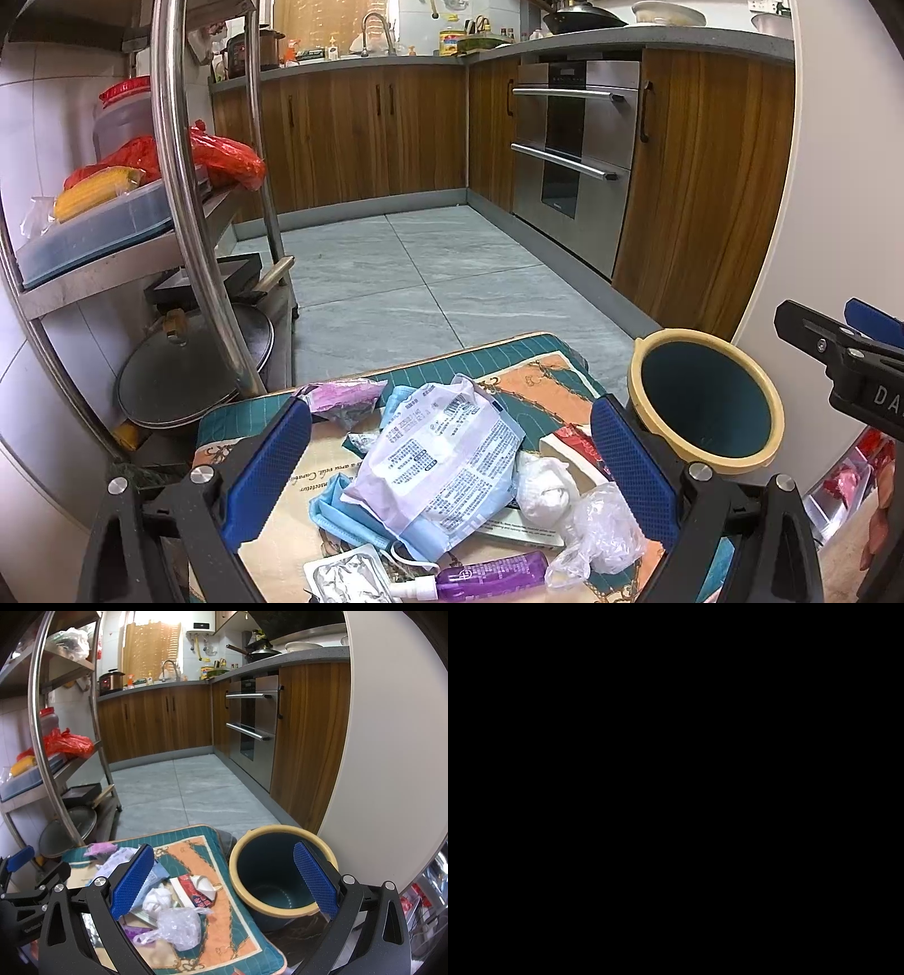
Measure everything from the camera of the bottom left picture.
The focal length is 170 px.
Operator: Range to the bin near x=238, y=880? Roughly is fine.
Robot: 316 millimeters.
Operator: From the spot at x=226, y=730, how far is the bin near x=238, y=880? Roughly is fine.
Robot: 1206 millimeters.
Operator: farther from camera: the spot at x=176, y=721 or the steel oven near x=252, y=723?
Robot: The spot at x=176, y=721.
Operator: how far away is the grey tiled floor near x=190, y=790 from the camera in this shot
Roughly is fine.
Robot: 1157 millimeters.
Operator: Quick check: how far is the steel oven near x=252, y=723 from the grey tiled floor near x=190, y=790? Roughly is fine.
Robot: 592 millimeters.
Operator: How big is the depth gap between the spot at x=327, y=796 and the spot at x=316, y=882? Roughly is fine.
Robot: 439 millimeters.
